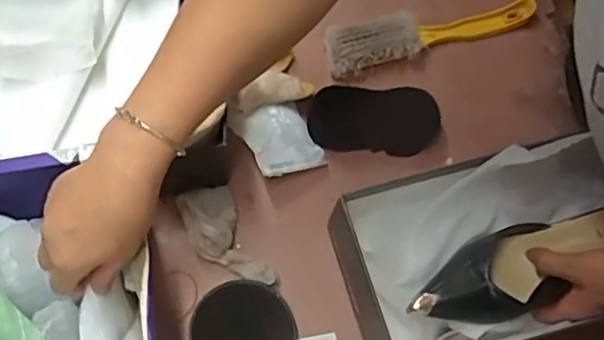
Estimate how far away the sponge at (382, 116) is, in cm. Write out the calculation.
Edge pixels: (306, 120), (441, 123)
Physical size ≈ 14.0 cm
Apparent size = √((441 - 306)² + (123 - 120)²) = 135 px
Focal length ≈ 620 px
Distance = focal length · physical size / apparent size = 620 · 14.0 / 135 = 64.3 cm
